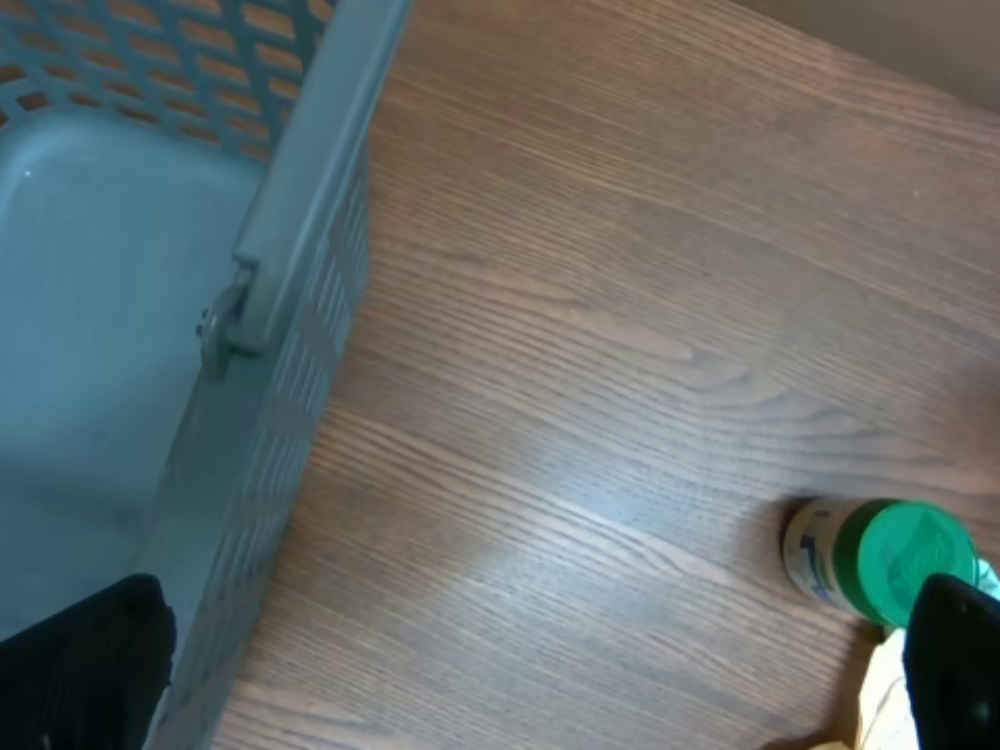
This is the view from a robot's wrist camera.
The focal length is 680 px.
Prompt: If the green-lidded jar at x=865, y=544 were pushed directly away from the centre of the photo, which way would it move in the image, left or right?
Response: right

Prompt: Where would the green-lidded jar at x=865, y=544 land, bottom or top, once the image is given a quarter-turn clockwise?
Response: bottom

